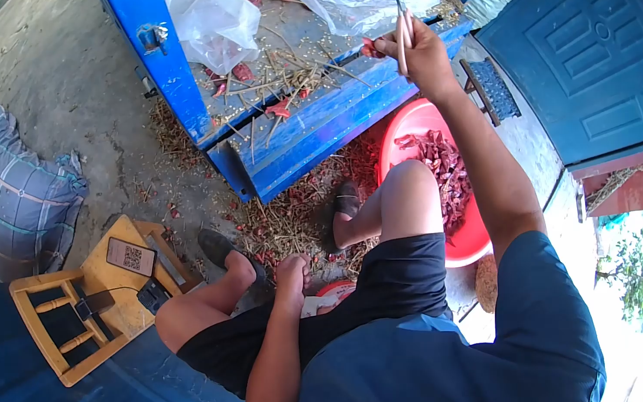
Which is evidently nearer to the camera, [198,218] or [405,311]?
[405,311]

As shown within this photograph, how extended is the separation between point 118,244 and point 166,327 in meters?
0.311

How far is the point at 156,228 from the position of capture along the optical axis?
77.2 cm

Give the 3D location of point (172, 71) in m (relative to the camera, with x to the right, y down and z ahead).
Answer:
(-0.144, -0.130, 0.209)

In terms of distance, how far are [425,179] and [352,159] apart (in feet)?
1.721

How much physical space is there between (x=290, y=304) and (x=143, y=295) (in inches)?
15.32

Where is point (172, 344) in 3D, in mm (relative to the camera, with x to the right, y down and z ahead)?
(-281, 274, 395)

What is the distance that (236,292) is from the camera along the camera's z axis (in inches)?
26.64

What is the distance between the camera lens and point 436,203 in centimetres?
54.6

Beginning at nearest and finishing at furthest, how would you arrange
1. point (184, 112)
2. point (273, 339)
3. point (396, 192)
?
point (184, 112), point (273, 339), point (396, 192)

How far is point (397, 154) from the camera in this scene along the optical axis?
42.70 inches

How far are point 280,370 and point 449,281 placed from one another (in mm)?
1020

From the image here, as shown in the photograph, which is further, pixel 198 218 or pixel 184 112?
pixel 198 218

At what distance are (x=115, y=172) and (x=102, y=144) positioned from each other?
15.8 cm

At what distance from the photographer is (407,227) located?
1.714ft

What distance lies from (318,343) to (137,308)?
19.80 inches

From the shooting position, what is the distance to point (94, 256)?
540 millimetres

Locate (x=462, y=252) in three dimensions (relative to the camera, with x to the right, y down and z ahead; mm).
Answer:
(599, 210, 995)

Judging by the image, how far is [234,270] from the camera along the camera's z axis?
771 millimetres

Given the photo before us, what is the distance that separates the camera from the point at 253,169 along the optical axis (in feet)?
1.573

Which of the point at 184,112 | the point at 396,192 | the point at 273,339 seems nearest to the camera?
the point at 184,112

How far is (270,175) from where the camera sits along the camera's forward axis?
55.8 cm

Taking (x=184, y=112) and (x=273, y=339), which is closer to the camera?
(x=184, y=112)
